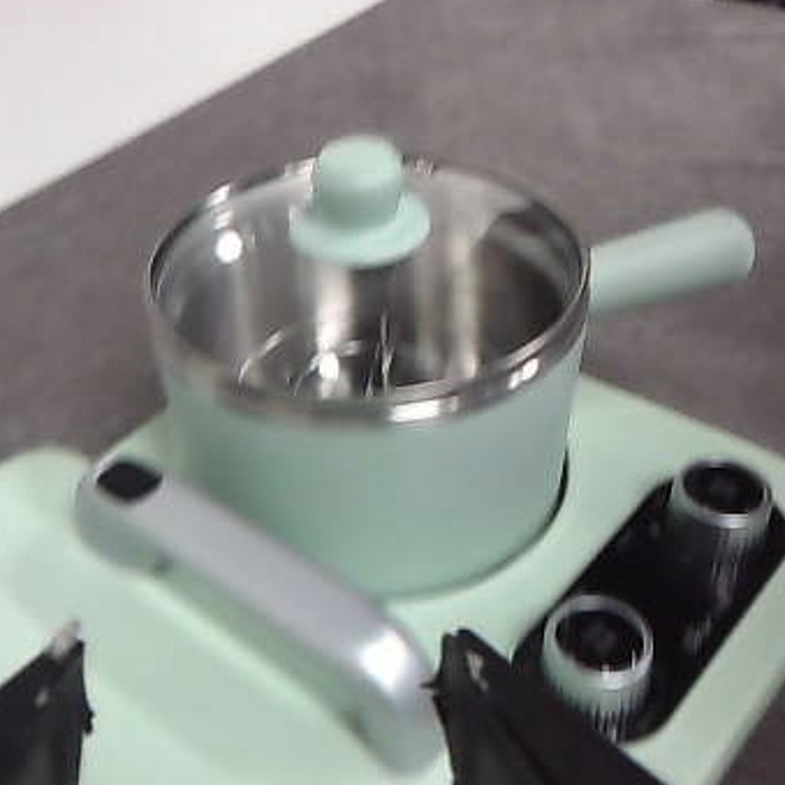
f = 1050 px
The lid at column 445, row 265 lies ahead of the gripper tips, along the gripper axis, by 32.9 centimetres.
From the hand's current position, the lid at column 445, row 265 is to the right.
